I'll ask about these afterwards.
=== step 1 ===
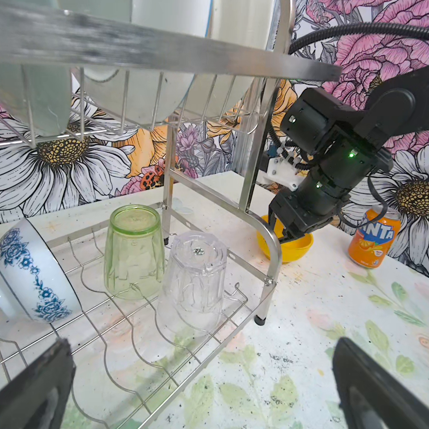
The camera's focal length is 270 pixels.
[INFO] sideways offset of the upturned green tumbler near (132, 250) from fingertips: 8.1 centimeters left
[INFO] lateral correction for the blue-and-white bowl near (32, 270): left
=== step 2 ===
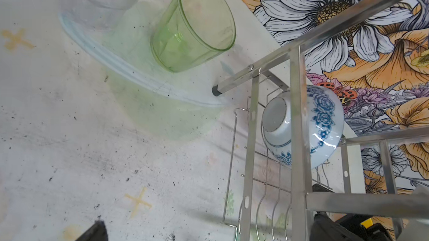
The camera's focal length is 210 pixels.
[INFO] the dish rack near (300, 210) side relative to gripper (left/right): right
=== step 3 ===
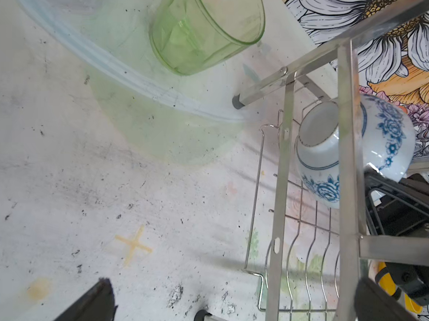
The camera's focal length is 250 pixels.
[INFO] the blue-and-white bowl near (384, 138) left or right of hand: right
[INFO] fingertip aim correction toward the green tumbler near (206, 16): 2.0 centimeters left, 9.2 centimeters up
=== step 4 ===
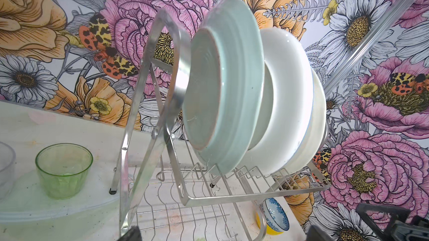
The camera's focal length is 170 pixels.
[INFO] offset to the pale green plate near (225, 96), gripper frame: 0.2 centimeters right, 5.3 centimeters up, 9.5 centimeters forward
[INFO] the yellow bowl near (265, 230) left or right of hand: right
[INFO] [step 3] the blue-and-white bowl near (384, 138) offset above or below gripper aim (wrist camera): 0.6 centimeters up
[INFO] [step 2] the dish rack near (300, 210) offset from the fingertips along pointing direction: 5.1 centimeters
